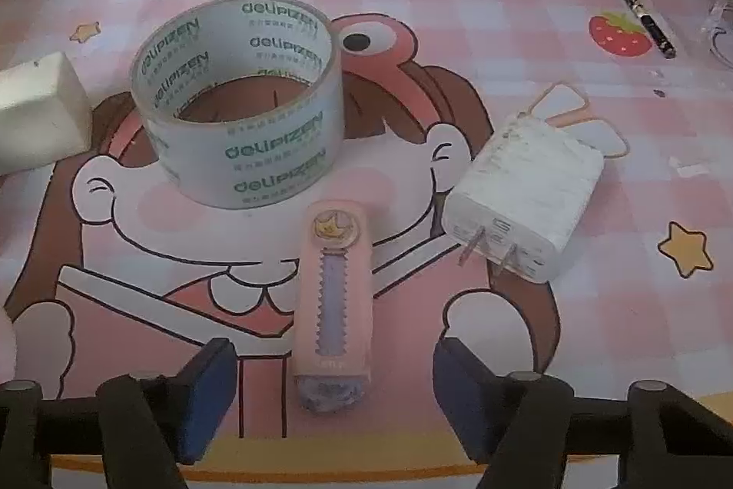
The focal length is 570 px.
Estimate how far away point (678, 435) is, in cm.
7.2
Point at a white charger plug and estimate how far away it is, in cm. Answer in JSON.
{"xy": [525, 194], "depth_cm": 18.4}
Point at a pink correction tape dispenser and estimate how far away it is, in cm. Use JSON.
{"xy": [334, 302], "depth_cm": 17.9}
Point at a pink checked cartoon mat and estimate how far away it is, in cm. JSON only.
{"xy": [694, 162], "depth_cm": 22.1}
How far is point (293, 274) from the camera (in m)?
0.20
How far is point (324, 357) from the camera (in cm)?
16.7
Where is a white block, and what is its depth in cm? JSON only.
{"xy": [30, 112], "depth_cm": 21.7}
